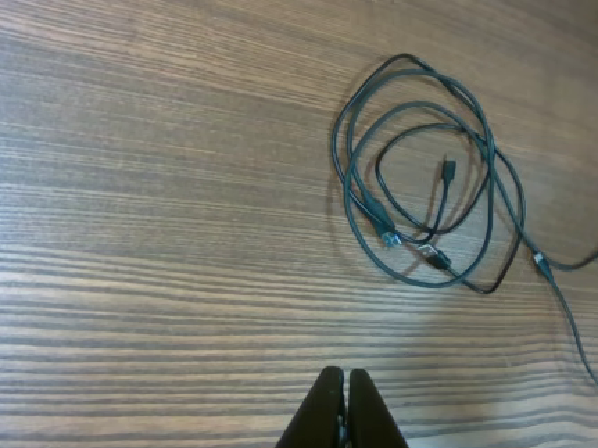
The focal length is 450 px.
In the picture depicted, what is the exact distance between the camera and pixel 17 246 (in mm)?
270

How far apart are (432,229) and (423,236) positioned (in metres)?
0.01

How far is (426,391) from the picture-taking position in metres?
0.35

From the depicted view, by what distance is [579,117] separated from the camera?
43.9 centimetres

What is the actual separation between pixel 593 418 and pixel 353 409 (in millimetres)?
462

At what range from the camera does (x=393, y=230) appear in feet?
1.15

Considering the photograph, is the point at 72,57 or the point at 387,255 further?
the point at 387,255

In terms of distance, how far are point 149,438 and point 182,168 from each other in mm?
168

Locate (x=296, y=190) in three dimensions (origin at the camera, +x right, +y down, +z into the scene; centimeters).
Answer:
(-0.1, -2.4, 32.8)

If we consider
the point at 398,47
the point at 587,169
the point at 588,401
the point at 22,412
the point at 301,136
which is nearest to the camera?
the point at 22,412

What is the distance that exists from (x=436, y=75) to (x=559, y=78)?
0.16 m

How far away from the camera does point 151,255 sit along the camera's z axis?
0.958ft

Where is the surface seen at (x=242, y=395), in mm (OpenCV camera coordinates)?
(-37, 113, 300)

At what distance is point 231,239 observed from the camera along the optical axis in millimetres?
309

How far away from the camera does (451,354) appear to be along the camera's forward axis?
1.172 feet

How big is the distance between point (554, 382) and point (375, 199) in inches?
9.77

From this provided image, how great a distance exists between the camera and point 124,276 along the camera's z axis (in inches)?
11.25

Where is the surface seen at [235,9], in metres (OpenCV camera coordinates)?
(-0.044, -0.152, 0.328)

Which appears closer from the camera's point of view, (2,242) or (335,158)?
(2,242)

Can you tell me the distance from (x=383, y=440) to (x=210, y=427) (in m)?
0.26

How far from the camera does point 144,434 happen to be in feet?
0.92

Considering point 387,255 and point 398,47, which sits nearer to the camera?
point 387,255

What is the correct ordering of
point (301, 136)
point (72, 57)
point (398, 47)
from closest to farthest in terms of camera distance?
point (72, 57) < point (301, 136) < point (398, 47)
